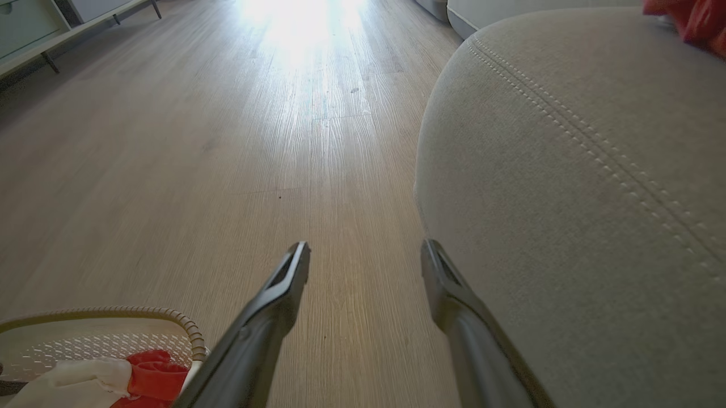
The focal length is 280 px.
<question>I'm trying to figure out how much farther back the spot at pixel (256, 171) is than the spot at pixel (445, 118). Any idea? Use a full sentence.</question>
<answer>How much farther the spot at pixel (256, 171) is than the spot at pixel (445, 118) from the camera: 40.9 centimetres.</answer>
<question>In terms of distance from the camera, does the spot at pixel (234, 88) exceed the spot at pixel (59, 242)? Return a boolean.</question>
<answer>True</answer>
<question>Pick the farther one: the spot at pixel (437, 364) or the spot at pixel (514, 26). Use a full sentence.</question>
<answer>From the camera's viewpoint, the farther of the spot at pixel (437, 364) and the spot at pixel (514, 26) is the spot at pixel (437, 364).</answer>
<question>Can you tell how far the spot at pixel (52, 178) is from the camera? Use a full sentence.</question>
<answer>The spot at pixel (52, 178) has a depth from the camera of 73.2 centimetres.</answer>
